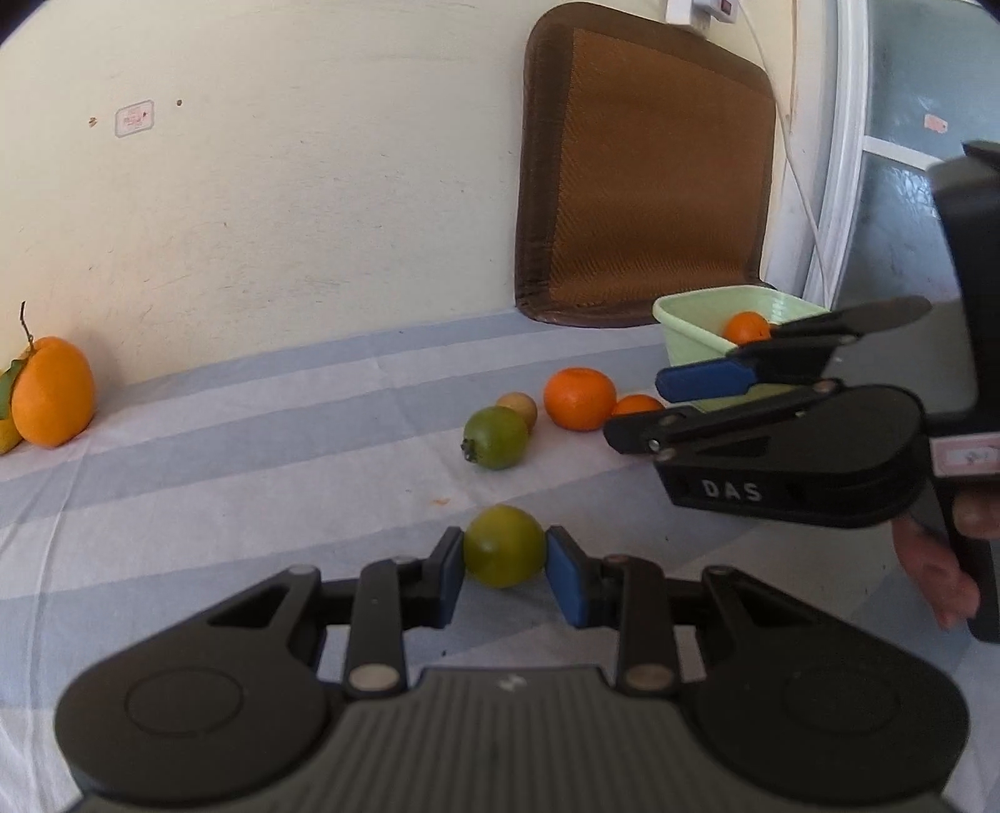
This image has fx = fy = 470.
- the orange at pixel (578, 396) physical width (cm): 3.8
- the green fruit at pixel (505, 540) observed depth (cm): 14.1
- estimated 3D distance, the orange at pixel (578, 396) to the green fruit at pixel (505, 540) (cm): 11.3
